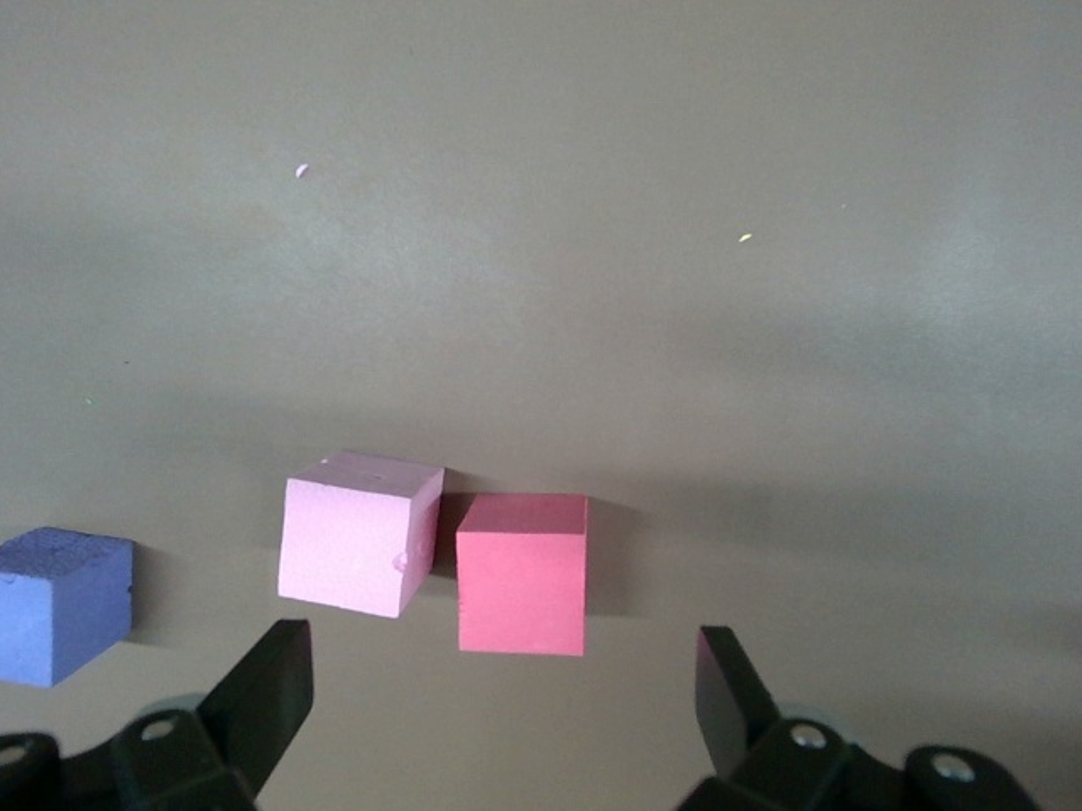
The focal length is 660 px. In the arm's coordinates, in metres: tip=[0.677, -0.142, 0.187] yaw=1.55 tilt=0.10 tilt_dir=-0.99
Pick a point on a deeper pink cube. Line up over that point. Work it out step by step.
Deeper pink cube: pixel (519, 541)
Spot straight below the gripper: (555, 477)
Offset right in the image ≈ -0.013 m
Offset up in the image ≈ -0.016 m
Image right, in the arm's axes = (cos(yaw), sin(yaw)) = (cos(1.55), sin(1.55)) = (0.021, 1.000)
Image up, in the arm's axes = (-sin(yaw), cos(yaw)) = (-1.000, 0.021)
Move = offset right × image right + offset up × image up = -0.013 × (0.021, 1.000) + (-0.016) × (-1.000, 0.021) = (0.016, -0.013) m
New position = tip + move = (0.677, -0.142) + (0.016, -0.013) = (0.693, -0.155) m
Length of the move = √(0.016² + (-0.013)²) = 0.021 m
Lined up to begin with (within 0.02 m)? 0.021 ≥ 0.02, so no
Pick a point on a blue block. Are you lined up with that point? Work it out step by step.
Blue block: pixel (65, 582)
Spot straight below the gripper: (555, 477)
Offset right in the image ≈ -0.252 m
Offset up in the image ≈ -0.043 m
Image right, in the arm's axes = (cos(yaw), sin(yaw)) = (cos(1.55), sin(1.55)) = (0.021, 1.000)
Image up, in the arm's axes = (-sin(yaw), cos(yaw)) = (-1.000, 0.021)
Move = offset right × image right + offset up × image up = -0.252 × (0.021, 1.000) + (-0.043) × (-1.000, 0.021) = (0.038, -0.253) m
New position = tip + move = (0.677, -0.142) + (0.038, -0.253) = (0.715, -0.395) m
Length of the move = √(0.038² + (-0.253)²) = 0.256 m
Lined up (within 0.02 m)? 0.256 ≥ 0.02, so no
